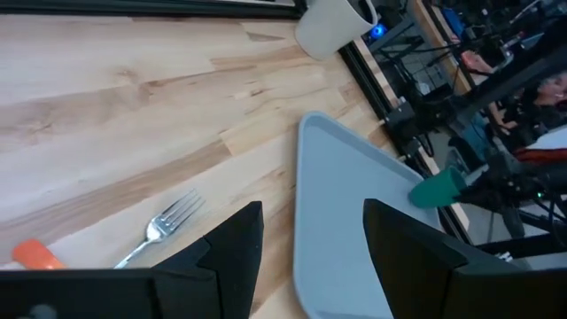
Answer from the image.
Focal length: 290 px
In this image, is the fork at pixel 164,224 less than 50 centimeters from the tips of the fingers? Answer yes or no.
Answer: yes
